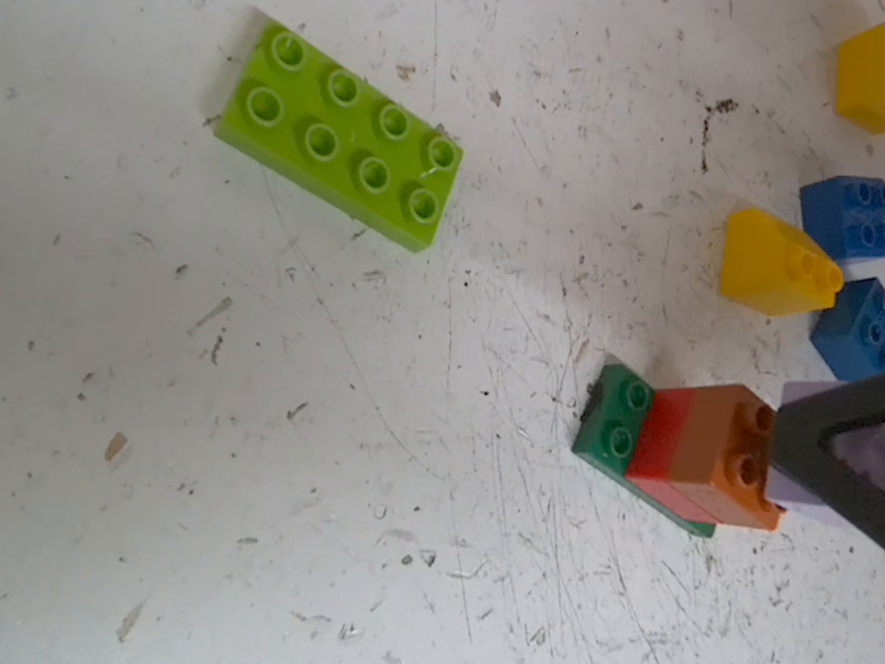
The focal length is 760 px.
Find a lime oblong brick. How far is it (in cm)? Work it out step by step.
Location: (310, 122)
Opposite edges: (241, 76), (448, 200)
Span in pixels = √((448 - 241)² + (200 - 76)²) = 241 px
True span ≈ 6.2 cm
Depth = focal length × true span / span in pixels = 760 × 6.2 / 241 = 19.6 cm
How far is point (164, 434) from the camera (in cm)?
18.8
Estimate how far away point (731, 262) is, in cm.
29.1
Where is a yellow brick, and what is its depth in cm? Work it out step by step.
Location: (781, 273)
Opposite edges: (726, 246), (836, 295)
Span in pixels = √((836 - 726)² + (295 - 246)²) = 120 px
True span ≈ 4.3 cm
Depth = focal length × true span / span in pixels = 760 × 4.3 / 120 = 27.2 cm
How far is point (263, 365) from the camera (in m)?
0.202
